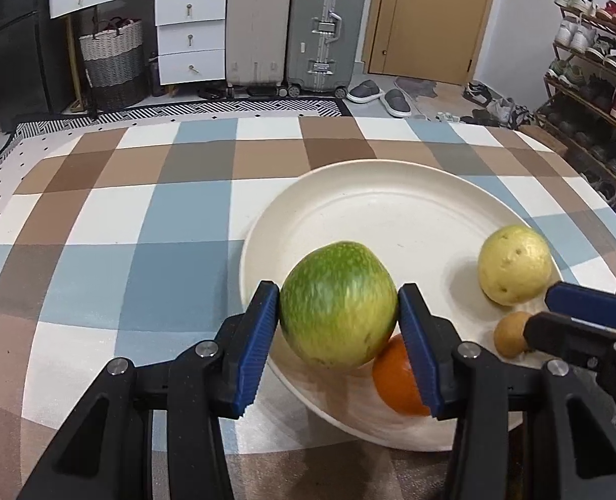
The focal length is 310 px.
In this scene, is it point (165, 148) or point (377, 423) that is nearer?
point (377, 423)

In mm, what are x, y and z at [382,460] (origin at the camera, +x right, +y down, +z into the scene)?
(34, 108, 128)

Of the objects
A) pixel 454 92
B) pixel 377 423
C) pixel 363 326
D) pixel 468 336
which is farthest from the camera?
pixel 454 92

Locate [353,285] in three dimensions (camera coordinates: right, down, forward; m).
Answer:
(0.015, 0.012, 0.103)

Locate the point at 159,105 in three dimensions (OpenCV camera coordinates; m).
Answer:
(-0.872, -0.780, 1.485)

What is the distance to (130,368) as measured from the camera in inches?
2.86

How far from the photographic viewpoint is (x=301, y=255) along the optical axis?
0.20 metres

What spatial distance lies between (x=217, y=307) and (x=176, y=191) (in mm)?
120

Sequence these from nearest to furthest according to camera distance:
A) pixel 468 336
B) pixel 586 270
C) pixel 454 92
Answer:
1. pixel 468 336
2. pixel 586 270
3. pixel 454 92

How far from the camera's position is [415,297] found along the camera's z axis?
0.335 feet

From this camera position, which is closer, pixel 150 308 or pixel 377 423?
pixel 377 423

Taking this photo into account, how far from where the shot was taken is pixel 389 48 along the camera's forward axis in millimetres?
1911

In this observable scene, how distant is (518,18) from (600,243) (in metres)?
2.42

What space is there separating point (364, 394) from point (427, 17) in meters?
2.52

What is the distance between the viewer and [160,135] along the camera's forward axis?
30.7cm

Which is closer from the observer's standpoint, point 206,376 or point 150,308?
point 206,376

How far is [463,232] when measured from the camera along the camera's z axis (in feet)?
0.75

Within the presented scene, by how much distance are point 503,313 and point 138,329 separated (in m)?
0.24

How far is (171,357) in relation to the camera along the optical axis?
0.16 m

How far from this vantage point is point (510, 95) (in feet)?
5.89

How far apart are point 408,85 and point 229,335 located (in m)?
2.36

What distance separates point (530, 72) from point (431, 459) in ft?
8.05

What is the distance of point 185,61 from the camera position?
4.620 feet
